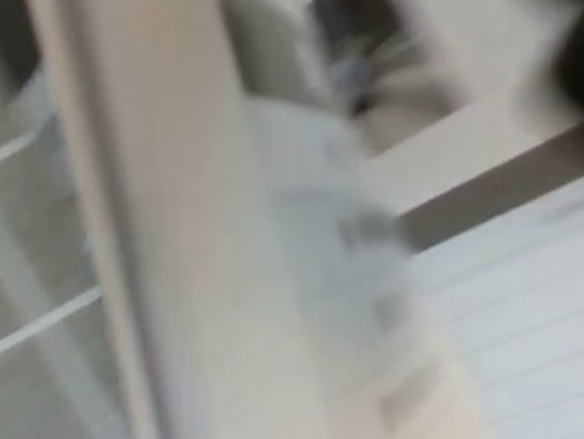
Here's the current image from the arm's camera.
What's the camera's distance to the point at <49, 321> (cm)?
That's 27.3 cm.
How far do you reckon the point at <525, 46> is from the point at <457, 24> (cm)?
That's roughly 1.7 cm.
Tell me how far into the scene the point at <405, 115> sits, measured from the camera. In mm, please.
Somewhere near 267 mm.
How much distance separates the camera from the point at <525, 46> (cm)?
Depth: 27.0 cm.
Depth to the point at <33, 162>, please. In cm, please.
27.9 cm from the camera.
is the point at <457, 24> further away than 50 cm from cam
no
